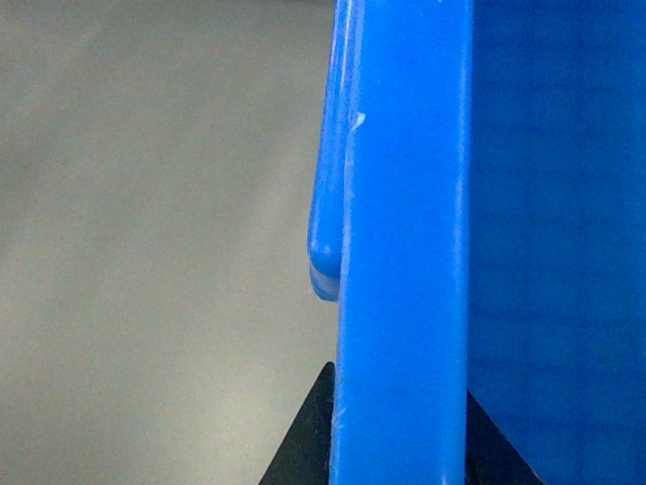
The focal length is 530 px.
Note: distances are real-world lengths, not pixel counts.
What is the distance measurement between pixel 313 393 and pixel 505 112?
0.194 meters

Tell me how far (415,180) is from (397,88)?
1.3 centimetres

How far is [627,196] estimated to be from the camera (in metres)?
0.215

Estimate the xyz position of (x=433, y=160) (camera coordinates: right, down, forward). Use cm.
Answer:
(1.4, -1.0, 6.7)

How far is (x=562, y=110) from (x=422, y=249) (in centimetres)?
19.9

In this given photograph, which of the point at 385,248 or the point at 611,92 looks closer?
the point at 385,248

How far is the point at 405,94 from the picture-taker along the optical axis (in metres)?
0.069

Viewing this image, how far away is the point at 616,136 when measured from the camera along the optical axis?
8.79 inches

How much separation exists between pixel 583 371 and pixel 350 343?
173 mm

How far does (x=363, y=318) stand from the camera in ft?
0.209

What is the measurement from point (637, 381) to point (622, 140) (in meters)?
0.101

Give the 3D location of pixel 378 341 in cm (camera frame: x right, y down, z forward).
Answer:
(0.7, 1.2, 6.3)

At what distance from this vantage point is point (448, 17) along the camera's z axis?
72 millimetres

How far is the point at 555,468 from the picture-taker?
0.616 ft

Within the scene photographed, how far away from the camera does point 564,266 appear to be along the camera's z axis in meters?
0.213

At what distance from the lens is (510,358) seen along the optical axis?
0.687ft

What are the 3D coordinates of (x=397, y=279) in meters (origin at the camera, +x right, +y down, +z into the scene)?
(0.009, 0.005, 0.064)

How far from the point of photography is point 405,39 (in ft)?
0.235

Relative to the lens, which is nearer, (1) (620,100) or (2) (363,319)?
(2) (363,319)

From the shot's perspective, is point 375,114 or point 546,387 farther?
point 546,387

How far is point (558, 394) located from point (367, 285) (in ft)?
0.558
